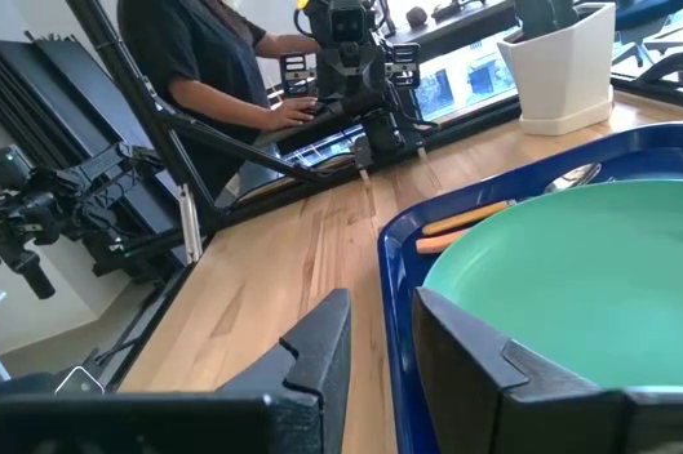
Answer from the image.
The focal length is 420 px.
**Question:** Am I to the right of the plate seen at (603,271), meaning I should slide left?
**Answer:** no

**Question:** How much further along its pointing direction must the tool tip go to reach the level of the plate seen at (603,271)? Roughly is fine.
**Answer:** Looks like 8 inches.

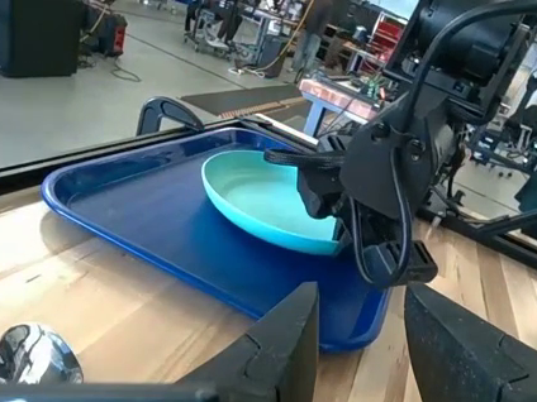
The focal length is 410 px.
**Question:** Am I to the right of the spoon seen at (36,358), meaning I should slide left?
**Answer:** yes

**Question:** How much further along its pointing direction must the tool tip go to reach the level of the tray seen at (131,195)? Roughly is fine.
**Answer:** Looks like 14 inches.

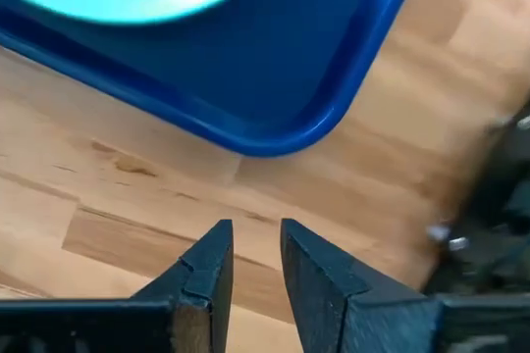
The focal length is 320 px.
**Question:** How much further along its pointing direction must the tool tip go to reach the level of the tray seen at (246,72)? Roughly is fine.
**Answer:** Looks like 6 inches.

